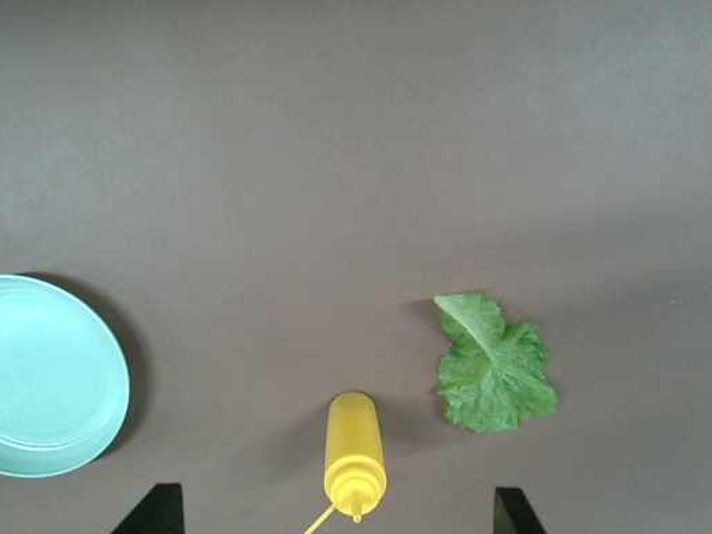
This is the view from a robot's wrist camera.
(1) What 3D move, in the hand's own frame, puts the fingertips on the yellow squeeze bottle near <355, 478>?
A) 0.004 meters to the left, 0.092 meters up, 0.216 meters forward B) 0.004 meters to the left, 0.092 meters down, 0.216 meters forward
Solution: B
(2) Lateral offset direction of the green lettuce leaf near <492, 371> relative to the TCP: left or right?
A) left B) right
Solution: B
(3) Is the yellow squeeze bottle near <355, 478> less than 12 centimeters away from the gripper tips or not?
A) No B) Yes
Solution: A
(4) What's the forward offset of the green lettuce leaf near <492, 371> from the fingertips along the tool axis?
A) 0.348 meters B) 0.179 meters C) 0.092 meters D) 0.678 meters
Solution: A
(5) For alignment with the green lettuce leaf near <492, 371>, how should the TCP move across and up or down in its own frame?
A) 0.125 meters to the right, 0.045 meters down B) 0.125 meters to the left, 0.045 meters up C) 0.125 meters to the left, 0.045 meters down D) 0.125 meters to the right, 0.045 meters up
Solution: A
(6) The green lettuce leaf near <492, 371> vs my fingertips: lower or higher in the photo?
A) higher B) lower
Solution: A
